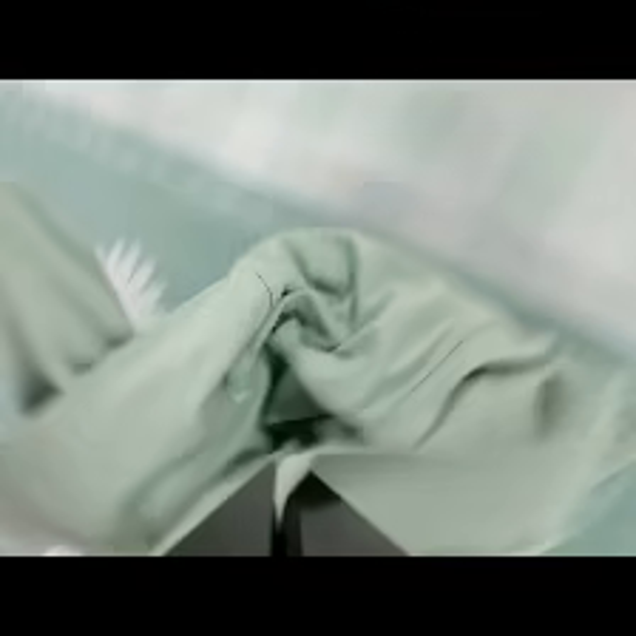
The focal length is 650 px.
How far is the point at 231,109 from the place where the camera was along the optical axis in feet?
1.464

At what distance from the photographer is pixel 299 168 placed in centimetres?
41.9

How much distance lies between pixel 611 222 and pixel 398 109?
0.138 m

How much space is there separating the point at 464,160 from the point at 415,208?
0.036m

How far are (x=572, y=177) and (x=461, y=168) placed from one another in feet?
0.191

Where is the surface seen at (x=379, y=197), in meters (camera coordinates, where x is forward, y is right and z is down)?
(0.388, 0.061, -0.093)

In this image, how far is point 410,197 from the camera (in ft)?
1.236

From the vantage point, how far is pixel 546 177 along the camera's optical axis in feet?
1.100

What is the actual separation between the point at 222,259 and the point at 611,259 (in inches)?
8.32

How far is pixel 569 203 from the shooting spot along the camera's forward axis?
0.329m

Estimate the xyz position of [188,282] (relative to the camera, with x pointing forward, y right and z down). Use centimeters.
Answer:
(38.3, -5.1, -4.2)

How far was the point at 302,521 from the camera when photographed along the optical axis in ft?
0.501

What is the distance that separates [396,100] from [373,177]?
0.046 meters

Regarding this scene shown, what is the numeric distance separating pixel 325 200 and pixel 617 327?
183 mm

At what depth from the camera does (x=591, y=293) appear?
321mm

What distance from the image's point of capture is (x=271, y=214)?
1.388 feet

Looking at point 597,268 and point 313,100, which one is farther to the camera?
point 313,100

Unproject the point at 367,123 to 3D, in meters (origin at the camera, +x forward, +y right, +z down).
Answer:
(0.395, 0.056, -0.140)

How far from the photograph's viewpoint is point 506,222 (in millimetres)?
346
